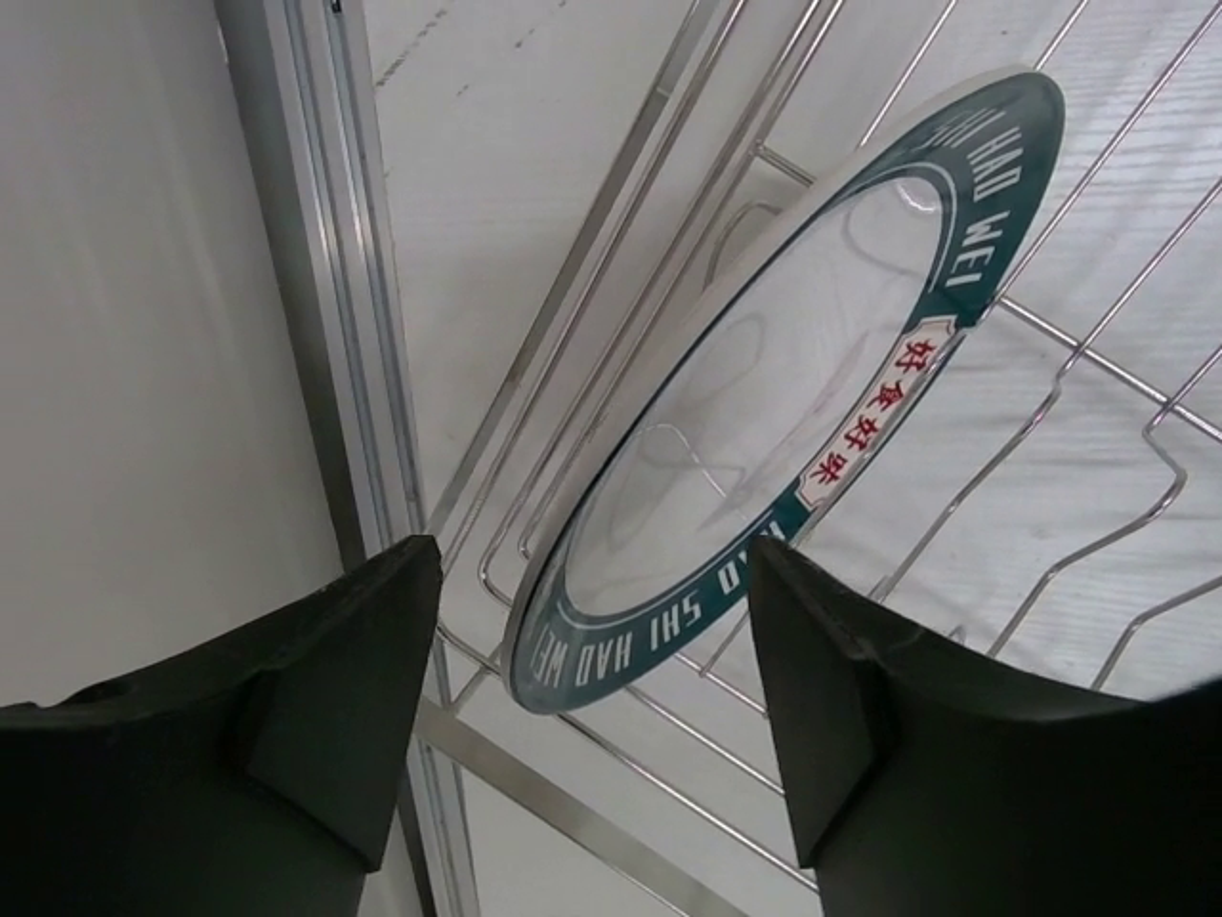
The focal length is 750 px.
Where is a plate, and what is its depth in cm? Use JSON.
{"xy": [760, 409], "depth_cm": 26.3}
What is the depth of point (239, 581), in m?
0.342
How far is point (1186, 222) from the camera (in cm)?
22.5
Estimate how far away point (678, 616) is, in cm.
23.8
